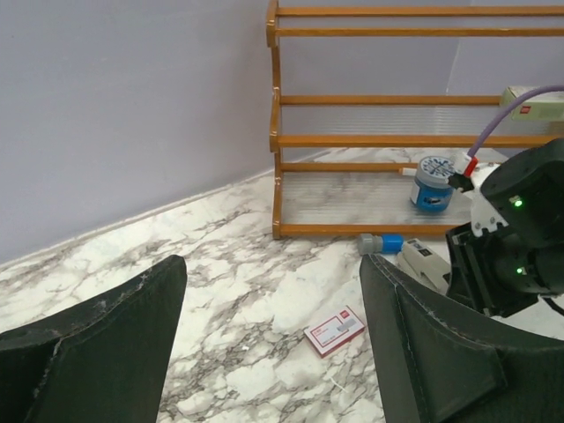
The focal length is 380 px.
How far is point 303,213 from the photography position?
25.58 inches

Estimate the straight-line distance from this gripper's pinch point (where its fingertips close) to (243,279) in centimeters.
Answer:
41.8

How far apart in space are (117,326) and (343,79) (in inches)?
27.71

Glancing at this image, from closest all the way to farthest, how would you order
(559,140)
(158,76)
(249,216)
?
(559,140)
(158,76)
(249,216)

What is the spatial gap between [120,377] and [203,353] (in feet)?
1.347

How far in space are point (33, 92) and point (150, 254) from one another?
26.7 centimetres

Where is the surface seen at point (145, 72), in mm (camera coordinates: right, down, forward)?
(-191, -195, 541)

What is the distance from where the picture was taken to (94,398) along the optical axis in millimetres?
78

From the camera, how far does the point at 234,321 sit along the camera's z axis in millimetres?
505

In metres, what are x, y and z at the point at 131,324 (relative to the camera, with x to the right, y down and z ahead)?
(-0.038, 0.028, 0.096)

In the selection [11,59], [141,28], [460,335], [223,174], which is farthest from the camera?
[223,174]

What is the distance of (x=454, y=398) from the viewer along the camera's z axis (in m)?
0.067

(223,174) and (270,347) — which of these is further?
(223,174)

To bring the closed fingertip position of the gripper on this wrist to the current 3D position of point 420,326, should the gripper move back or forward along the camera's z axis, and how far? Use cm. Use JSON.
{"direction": "back", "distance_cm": 6.5}

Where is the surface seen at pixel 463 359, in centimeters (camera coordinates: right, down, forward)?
(3.1, 2.5, 6.4)

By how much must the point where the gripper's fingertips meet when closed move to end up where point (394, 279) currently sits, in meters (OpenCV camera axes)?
(0.036, 0.000, -0.037)

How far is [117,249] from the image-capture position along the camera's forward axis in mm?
609

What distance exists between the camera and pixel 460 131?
22.89 inches

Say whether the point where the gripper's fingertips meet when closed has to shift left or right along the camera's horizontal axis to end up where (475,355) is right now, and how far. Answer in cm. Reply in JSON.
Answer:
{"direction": "right", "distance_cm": 3.4}

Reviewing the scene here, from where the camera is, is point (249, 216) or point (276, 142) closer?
point (276, 142)

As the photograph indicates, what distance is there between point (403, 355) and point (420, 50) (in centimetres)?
81.7

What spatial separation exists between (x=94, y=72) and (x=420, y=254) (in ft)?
1.642

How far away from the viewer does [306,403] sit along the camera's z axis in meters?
0.423

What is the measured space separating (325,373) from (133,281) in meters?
0.389

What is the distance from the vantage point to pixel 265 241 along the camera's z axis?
0.611 m

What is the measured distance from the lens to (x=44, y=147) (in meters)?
0.533

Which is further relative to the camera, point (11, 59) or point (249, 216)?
point (249, 216)
